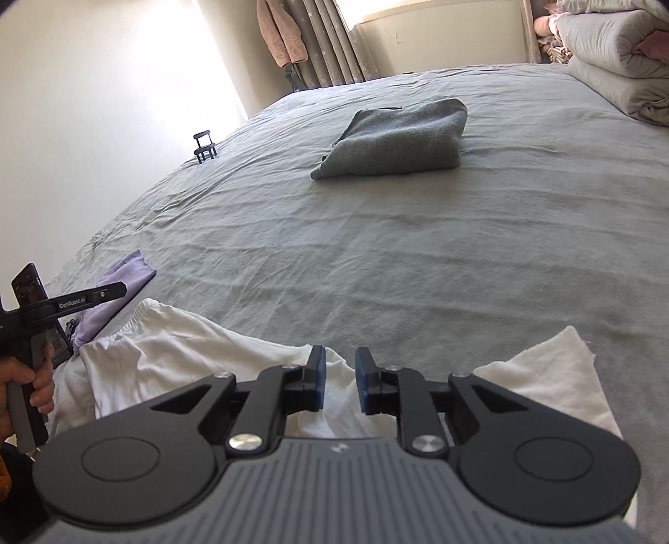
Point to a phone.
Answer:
(29, 288)

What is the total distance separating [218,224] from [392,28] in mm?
2400

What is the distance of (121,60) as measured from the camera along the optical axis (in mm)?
1202

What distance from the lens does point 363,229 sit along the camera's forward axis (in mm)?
317

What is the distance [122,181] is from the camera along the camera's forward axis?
143.0 cm

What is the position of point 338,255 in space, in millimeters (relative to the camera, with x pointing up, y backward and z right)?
(21, -296, 2)

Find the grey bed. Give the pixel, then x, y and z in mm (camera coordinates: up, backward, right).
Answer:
(418, 260), at (15, -255, 68)

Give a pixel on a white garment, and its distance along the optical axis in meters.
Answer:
(188, 359), 0.249 meters

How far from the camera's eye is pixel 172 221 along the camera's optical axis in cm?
59.3

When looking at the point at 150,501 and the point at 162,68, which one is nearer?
the point at 150,501

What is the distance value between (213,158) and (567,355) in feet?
3.812

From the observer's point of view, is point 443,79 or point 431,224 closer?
point 431,224

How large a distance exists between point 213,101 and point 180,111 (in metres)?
0.296

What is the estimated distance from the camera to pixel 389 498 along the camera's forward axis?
0.042 m

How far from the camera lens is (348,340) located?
0.217 metres

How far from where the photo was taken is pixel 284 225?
0.380 metres

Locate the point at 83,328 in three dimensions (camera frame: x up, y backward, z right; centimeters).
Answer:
(-7.8, -35.7, -39.1)

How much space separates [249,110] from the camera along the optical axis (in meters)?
2.150

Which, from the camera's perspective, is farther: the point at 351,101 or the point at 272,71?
the point at 272,71

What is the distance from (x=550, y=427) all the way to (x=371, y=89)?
1.333m
